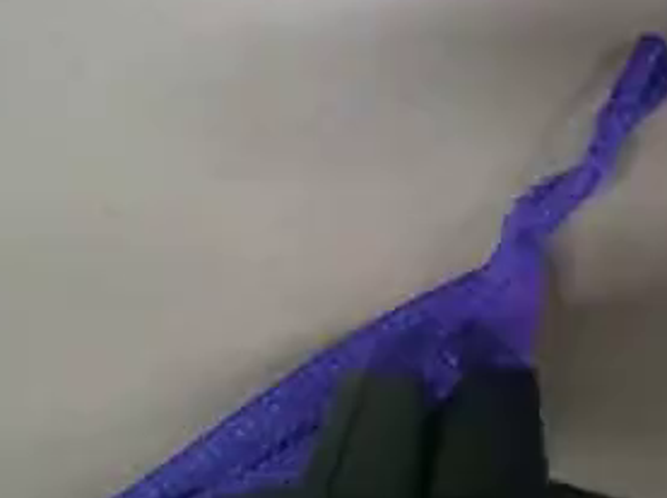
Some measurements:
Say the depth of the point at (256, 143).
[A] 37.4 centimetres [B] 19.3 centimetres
[B] 19.3 centimetres
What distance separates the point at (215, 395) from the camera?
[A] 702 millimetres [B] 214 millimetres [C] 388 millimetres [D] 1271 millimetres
[B] 214 millimetres
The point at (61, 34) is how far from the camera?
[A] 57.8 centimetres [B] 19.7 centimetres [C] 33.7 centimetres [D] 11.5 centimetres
[B] 19.7 centimetres
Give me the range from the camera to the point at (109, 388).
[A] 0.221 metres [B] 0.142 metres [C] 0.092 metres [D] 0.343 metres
[A] 0.221 metres
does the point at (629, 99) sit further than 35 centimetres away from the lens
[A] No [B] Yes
[A] No
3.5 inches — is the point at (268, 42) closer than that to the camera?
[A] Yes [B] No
[B] No
